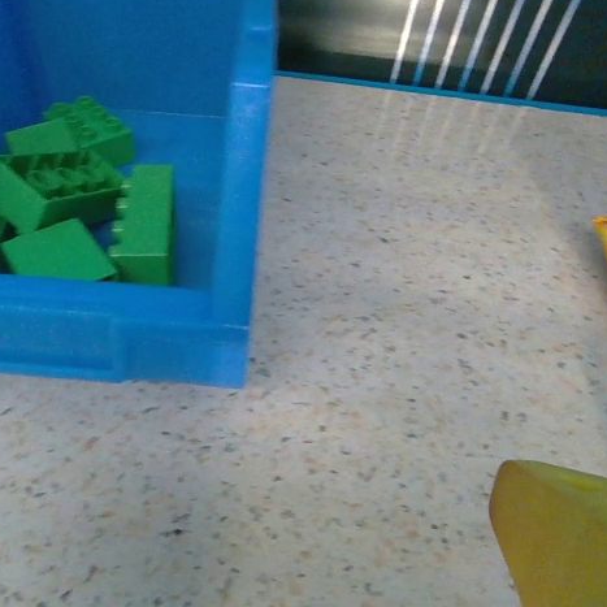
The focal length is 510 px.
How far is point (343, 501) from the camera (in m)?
0.170
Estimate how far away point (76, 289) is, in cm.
15.4
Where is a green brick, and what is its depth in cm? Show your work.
Position in the image: (63, 250)
Opposite edges: (3, 250), (103, 250)
Apparent size = 103 - 3 = 100 px
Actual size ≈ 3.8 cm
Distance = focal length * actual size / apparent size = 510 * 3.8 / 100 = 19.4 cm
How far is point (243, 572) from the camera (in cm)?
15.4
